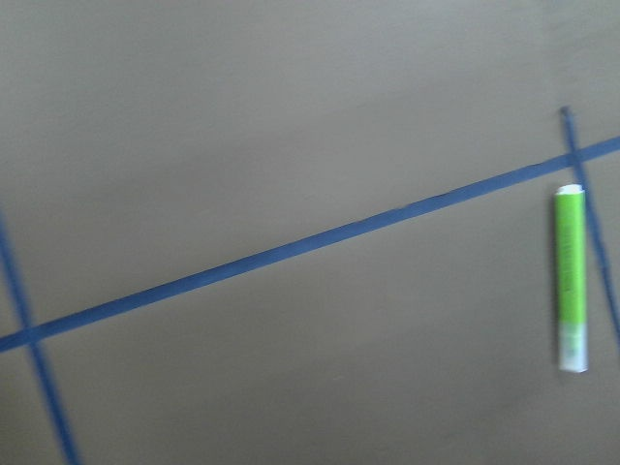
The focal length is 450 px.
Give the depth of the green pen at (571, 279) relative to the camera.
33.2 cm
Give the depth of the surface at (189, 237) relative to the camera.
31.4 cm
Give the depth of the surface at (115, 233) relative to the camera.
31.0 cm
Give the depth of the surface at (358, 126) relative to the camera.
32.1 cm
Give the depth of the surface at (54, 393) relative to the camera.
30.9 cm
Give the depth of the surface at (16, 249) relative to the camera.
30.5 cm
